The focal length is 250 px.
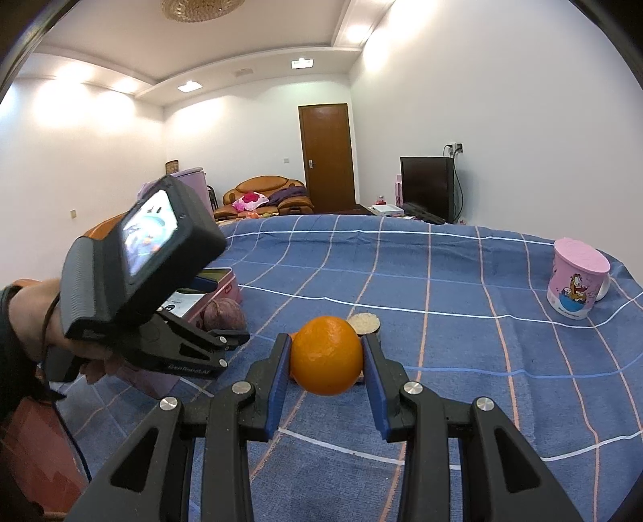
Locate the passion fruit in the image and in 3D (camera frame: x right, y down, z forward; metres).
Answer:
(222, 315), at (-0.106, 0.041, 0.242)

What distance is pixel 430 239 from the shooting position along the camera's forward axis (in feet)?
1.26

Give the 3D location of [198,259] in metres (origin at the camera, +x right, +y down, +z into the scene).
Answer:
(-0.068, -0.009, 0.122)

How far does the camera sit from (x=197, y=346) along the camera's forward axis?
6.33 inches

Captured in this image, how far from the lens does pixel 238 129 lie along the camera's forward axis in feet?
11.93

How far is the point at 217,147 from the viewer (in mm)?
3696

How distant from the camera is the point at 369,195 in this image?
148.51 inches

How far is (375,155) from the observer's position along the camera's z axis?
3.11 m

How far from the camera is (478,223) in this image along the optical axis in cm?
133.2

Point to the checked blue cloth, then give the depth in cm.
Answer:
(402,272), 37.4 cm

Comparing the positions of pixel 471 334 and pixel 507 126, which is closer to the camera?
pixel 471 334

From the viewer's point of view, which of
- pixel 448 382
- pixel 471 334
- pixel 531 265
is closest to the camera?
pixel 448 382

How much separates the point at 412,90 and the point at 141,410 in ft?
8.43

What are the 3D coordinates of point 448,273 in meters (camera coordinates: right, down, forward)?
(0.194, -0.004, 0.351)

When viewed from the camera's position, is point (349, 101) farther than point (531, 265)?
Yes

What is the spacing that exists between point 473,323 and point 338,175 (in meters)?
4.45

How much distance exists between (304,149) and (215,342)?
446.2 cm

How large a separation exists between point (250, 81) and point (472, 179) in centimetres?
421.0

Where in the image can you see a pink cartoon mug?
(577,281)

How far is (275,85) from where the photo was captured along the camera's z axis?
3.40m
